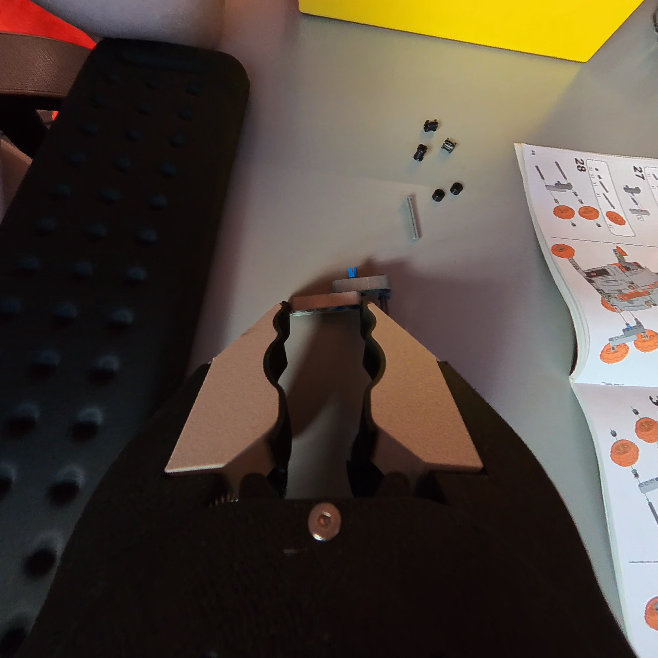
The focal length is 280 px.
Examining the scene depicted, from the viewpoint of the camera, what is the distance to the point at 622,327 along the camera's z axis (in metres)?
0.154

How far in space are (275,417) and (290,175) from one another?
16.8 centimetres

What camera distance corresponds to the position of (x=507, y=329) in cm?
16.6

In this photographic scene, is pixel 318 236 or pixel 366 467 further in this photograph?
pixel 318 236

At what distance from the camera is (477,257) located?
180 mm

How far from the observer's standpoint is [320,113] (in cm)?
20.4

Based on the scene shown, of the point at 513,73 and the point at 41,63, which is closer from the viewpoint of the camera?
the point at 513,73

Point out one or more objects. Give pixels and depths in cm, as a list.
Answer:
- desk [320,160]: 19.1 cm
- grey beam [326,302]: 14.5 cm

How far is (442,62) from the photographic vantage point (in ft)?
0.774

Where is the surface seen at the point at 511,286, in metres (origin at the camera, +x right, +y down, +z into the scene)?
(0.116, -0.027, 0.176)

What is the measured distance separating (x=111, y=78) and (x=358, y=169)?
0.526ft

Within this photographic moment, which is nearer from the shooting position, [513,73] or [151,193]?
[151,193]

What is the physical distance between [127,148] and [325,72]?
0.163m

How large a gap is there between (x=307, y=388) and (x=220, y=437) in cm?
7.6

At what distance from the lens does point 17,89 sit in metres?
0.288

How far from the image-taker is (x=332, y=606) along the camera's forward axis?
0.041 metres

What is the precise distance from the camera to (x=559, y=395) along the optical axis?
0.157 m

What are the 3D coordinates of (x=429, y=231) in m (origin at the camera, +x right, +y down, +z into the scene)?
(0.066, -0.064, 0.182)
